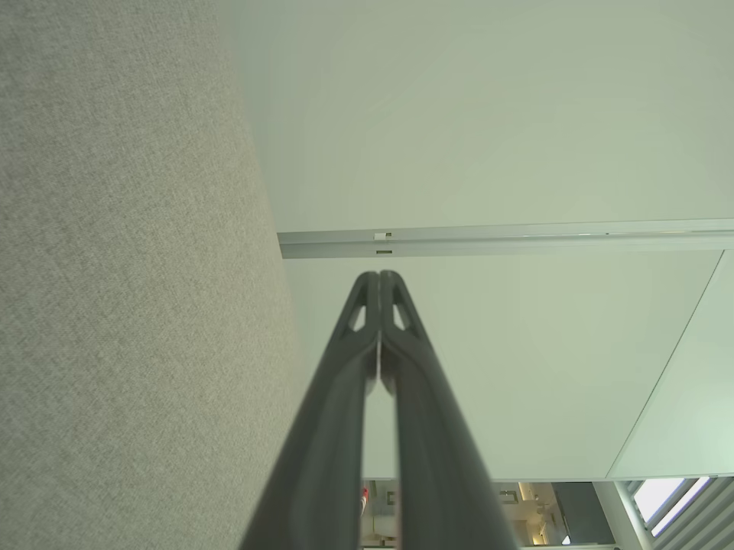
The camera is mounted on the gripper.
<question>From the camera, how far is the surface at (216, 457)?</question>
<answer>Depth: 29.0 cm.</answer>
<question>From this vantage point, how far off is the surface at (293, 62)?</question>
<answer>60.9 cm.</answer>
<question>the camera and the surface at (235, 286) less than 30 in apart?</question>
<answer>yep</answer>
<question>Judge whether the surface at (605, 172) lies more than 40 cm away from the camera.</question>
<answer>yep</answer>
